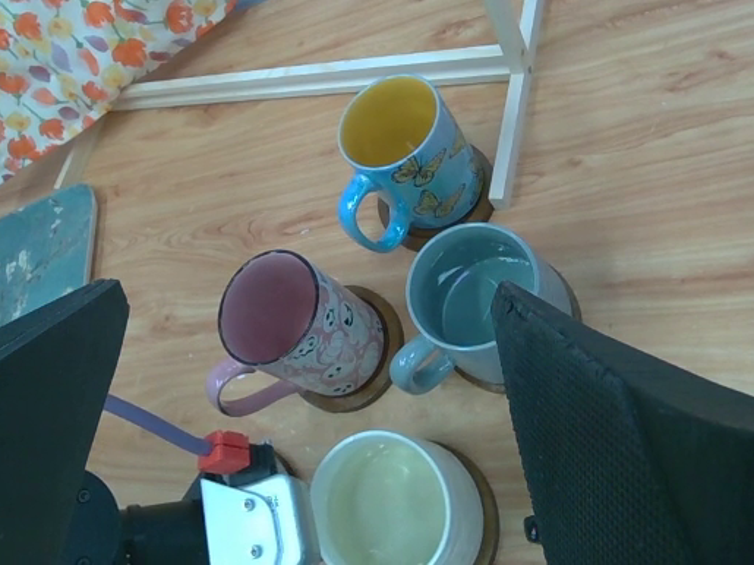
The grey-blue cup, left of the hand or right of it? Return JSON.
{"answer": "right"}
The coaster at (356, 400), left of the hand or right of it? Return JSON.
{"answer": "right"}
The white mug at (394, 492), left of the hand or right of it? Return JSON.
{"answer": "right"}
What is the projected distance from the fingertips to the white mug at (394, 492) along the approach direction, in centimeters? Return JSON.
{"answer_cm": 4.8}
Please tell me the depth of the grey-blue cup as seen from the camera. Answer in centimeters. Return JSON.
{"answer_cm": 48.2}
